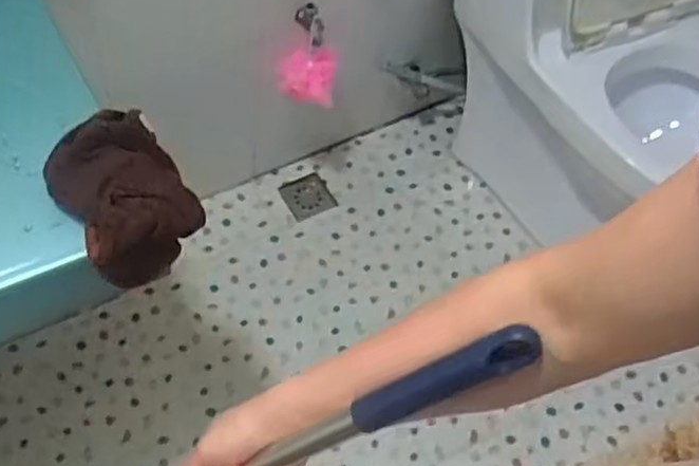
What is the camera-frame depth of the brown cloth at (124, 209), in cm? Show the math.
Opposite edges: (71, 129), (167, 272)
Actual span across the view: about 18.0 cm
Apparent span = sqrt((167 - 71)^2 + (272 - 129)^2) = 172 px
Focal length: about 750 px
Distance = focal length * actual span / apparent span = 750 * 18.0 / 172 = 78.5 cm
